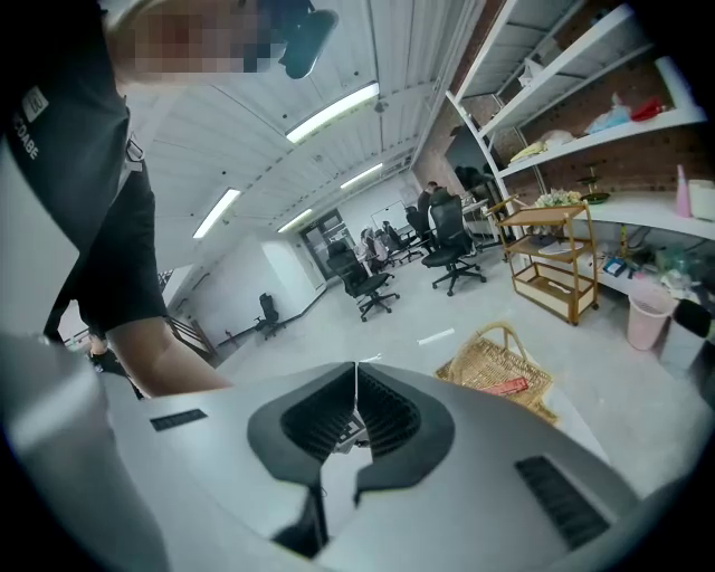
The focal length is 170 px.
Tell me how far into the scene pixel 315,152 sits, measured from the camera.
About 99.6 in.
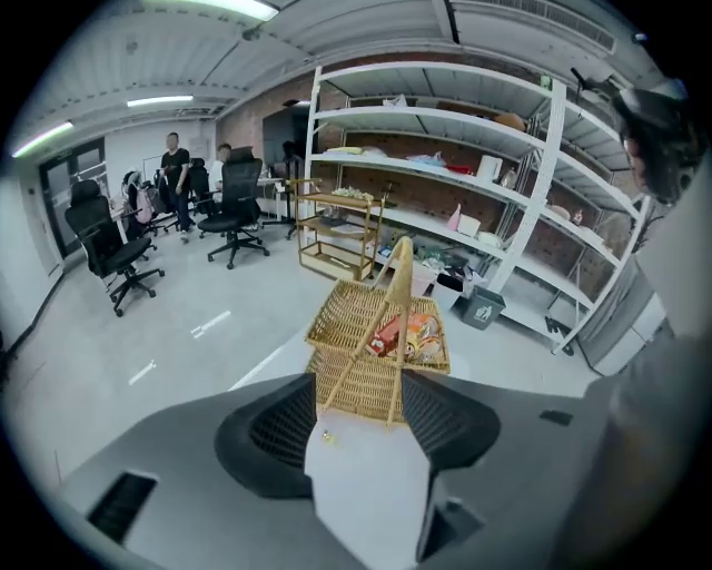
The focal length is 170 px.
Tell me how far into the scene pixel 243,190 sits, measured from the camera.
About 53.3 in.
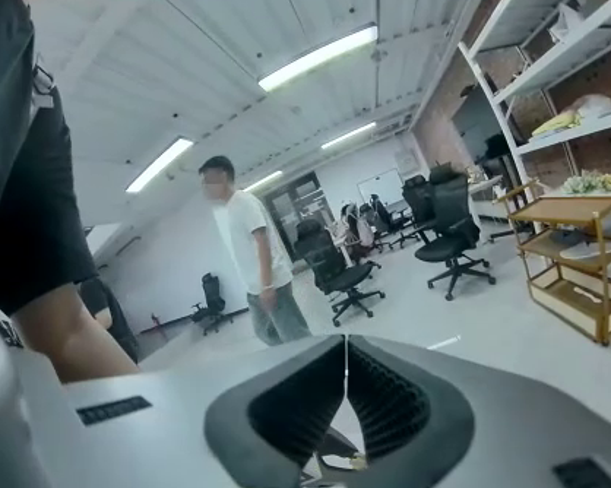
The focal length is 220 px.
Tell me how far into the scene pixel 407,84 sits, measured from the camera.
About 120.8 in.
